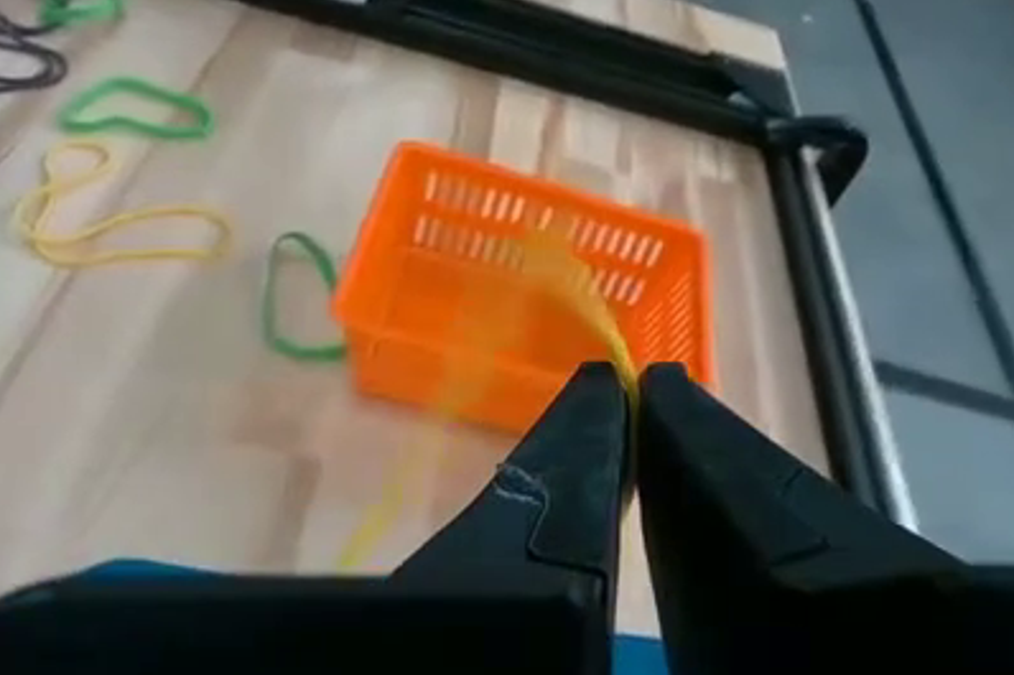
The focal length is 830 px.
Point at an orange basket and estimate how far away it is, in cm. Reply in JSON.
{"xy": [454, 215], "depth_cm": 39.4}
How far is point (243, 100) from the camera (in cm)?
45.3
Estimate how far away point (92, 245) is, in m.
0.358
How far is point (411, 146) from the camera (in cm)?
37.5
